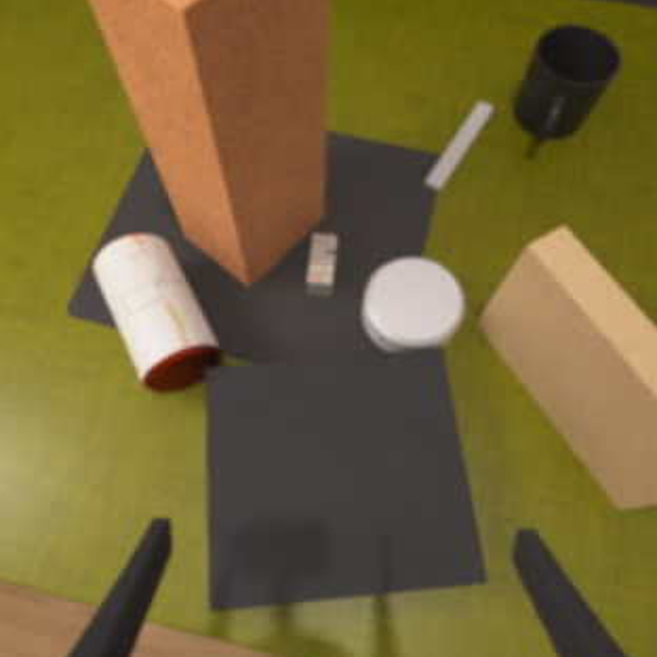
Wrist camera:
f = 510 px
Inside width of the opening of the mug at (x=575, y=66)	7.6 centimeters
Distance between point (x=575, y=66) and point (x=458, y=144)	14.9 centimeters
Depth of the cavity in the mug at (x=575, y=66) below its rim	6.7 centimeters
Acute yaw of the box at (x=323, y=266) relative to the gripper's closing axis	86°
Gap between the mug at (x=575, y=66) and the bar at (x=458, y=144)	2.1 centimeters
